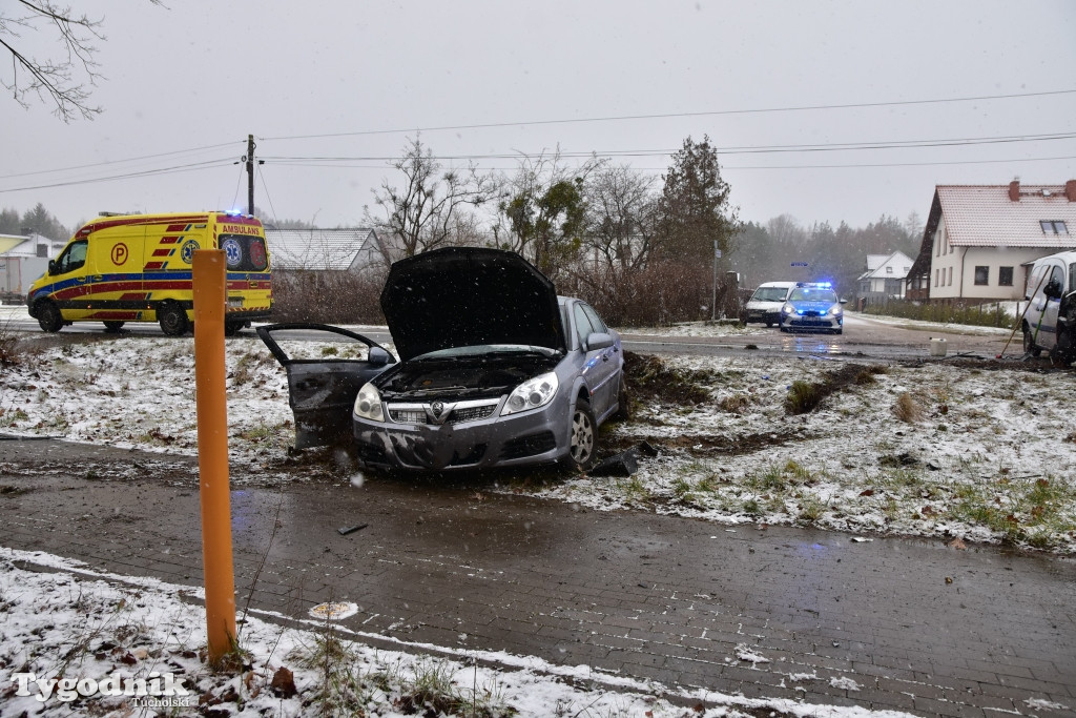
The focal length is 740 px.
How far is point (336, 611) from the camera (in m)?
3.609
